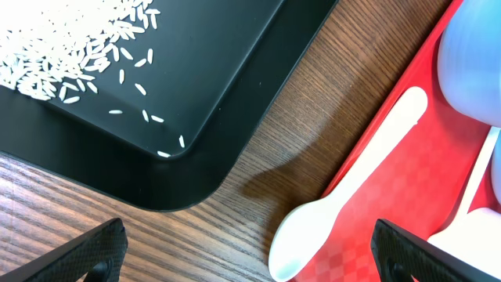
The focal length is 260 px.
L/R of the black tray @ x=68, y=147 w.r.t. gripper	left
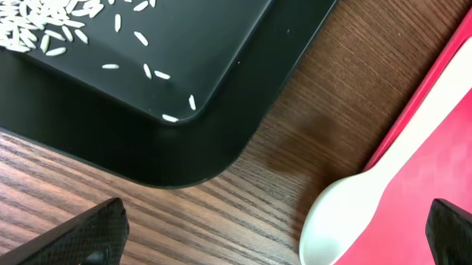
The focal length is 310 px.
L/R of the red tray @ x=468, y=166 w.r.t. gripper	right
